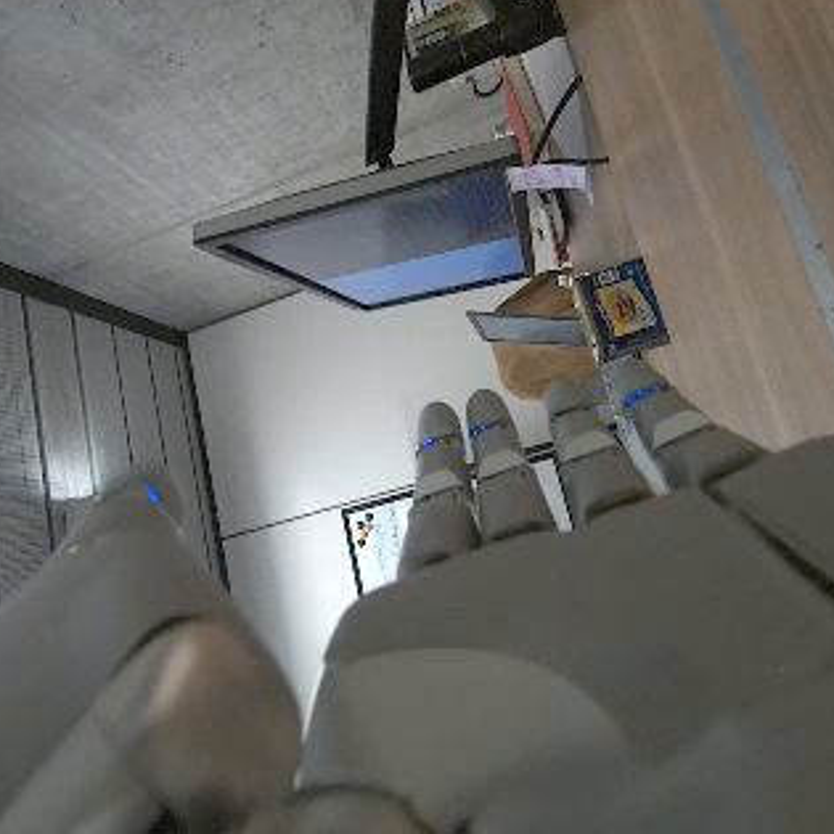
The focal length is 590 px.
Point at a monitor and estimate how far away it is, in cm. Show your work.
Pixel: (409, 234)
Edge pixels: (261, 270), (526, 204)
Size in pixels = sqrt((526 - 261)**2 + (270 - 204)**2) = 273 px
Real size ~ 35.0 cm
Depth = focal length * real size / size in pixels = 590 * 35.0 / 273 = 75.6 cm
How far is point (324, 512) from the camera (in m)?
2.343
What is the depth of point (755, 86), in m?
0.261
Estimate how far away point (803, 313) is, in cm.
27.5
